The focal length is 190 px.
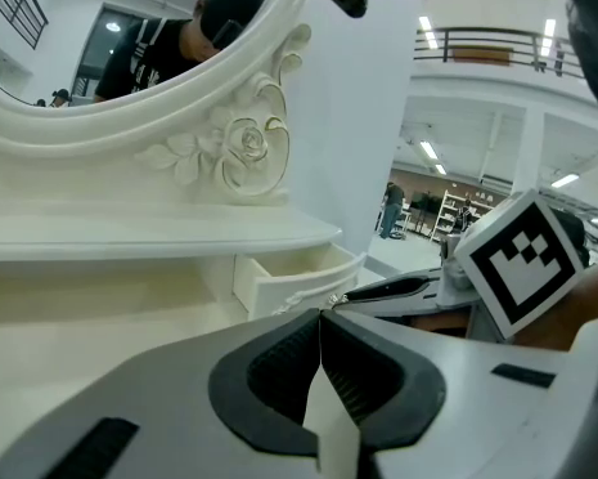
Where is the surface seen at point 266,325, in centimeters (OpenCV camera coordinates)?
(-1.5, 4.0, 8.9)

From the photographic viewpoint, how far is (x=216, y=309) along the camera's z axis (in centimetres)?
21.3

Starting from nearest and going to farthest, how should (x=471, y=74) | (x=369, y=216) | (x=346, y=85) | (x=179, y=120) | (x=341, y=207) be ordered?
(x=179, y=120) → (x=346, y=85) → (x=341, y=207) → (x=369, y=216) → (x=471, y=74)

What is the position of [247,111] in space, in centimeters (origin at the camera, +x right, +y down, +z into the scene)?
(-7.6, -17.8, 23.7)

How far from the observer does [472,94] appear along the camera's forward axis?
1398mm

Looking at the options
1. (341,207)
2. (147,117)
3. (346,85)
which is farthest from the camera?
(341,207)

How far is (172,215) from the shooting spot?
0.634ft

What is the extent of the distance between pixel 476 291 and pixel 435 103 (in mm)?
3151

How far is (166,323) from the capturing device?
17.2 centimetres

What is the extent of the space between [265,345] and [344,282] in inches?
5.72

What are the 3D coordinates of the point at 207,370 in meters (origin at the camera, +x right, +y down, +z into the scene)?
(-0.030, 0.043, 0.055)

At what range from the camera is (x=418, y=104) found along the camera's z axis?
7.019 ft

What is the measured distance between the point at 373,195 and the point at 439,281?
1.896 feet

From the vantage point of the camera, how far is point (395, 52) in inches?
17.15

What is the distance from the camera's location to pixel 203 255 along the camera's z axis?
15.2 cm

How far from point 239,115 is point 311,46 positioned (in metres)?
0.211

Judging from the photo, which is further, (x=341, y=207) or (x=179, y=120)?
(x=341, y=207)

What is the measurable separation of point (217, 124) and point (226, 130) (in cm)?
1.5

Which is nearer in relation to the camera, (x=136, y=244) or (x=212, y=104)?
(x=136, y=244)

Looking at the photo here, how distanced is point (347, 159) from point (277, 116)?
0.267m

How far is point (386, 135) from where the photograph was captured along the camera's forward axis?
0.583 m

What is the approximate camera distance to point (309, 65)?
276mm

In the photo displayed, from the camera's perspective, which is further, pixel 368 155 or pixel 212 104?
pixel 368 155
